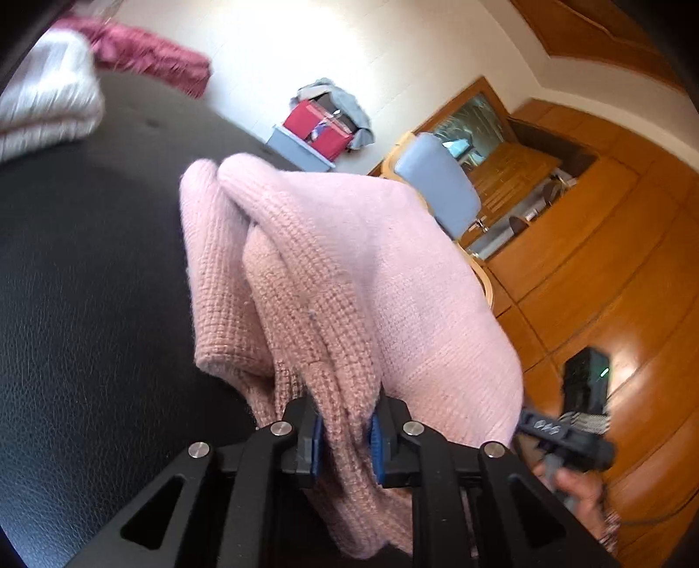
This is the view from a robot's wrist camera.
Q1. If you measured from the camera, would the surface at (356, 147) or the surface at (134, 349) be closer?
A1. surface at (134, 349)

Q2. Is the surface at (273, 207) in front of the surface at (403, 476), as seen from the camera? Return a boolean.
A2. False

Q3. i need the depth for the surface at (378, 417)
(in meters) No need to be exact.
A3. 0.09

